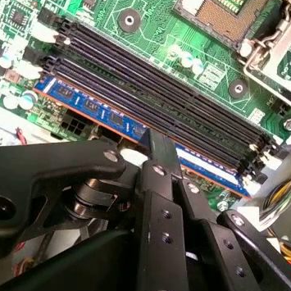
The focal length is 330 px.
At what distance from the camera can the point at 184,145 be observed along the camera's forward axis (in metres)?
0.204

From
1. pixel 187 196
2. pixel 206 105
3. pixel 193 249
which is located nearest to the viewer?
pixel 193 249

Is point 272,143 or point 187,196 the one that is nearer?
point 187,196

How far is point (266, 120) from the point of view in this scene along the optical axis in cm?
20.8

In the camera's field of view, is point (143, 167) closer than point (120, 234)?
No

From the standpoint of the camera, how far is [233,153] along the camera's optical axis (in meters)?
0.210

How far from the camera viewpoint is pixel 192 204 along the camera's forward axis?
11.7 cm

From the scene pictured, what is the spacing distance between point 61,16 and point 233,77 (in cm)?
10.2

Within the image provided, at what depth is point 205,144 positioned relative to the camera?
0.207 meters

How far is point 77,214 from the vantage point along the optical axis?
0.346ft

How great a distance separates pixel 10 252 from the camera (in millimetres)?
69

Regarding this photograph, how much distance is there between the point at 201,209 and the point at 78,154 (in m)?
0.048

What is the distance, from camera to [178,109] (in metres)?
0.195

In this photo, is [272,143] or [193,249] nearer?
[193,249]

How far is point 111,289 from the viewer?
0.069m

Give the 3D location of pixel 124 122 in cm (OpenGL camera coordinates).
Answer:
(-1.1, 1.3, -18.1)

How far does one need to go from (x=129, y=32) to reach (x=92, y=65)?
27 mm

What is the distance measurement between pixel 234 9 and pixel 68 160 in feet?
0.436

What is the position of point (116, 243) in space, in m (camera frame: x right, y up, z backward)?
(-0.008, -0.025, -0.082)

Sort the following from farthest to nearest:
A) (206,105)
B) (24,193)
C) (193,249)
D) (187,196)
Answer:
1. (206,105)
2. (187,196)
3. (193,249)
4. (24,193)

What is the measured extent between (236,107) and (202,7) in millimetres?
62

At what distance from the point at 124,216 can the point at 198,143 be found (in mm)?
109

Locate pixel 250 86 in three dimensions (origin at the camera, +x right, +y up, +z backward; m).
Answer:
(0.063, 0.036, -0.197)
